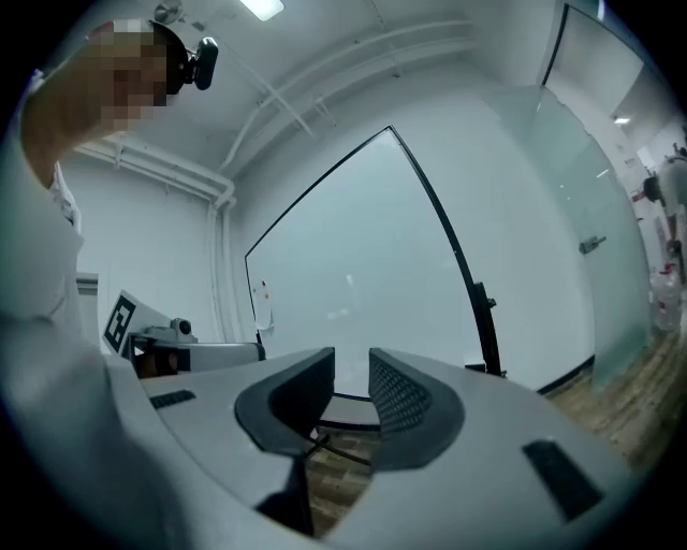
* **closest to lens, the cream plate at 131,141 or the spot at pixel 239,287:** not in frame
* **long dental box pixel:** not in the image
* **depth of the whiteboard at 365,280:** 51.7 centimetres
